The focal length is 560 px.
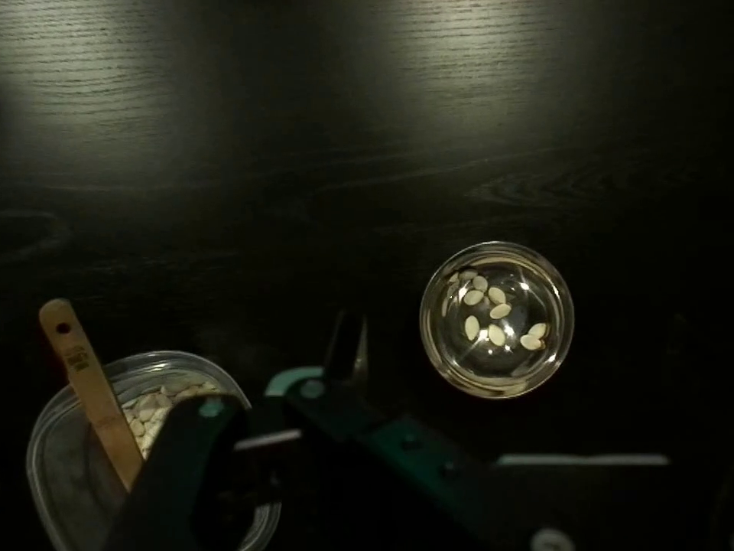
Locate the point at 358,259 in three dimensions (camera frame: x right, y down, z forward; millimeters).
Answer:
(-6, -13, 483)

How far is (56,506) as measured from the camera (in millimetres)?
412

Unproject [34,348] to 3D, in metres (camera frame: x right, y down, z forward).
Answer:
(-0.275, 0.061, 0.488)

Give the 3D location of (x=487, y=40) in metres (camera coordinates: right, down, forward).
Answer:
(0.103, -0.201, 0.473)

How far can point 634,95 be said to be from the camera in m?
0.475

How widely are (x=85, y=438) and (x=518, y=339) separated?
0.336 m

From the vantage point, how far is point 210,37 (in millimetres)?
474

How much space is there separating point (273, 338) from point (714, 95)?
1.445 feet

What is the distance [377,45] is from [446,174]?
0.399 feet

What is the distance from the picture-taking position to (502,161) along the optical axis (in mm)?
478

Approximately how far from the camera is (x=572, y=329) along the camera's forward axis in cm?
42.5

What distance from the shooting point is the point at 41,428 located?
40.6 cm

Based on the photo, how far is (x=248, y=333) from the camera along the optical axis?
0.486 meters

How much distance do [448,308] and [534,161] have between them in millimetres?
148

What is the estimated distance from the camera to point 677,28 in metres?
0.472

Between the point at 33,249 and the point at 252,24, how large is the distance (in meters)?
0.259

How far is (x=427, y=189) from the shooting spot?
1.574 feet

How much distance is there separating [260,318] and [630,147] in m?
0.354
